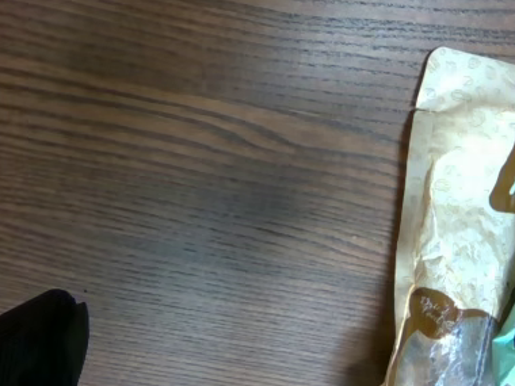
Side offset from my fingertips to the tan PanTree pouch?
right 9.0 cm
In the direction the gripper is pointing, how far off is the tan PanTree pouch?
10.8 cm
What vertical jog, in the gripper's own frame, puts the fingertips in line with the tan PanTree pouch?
up 0.9 cm
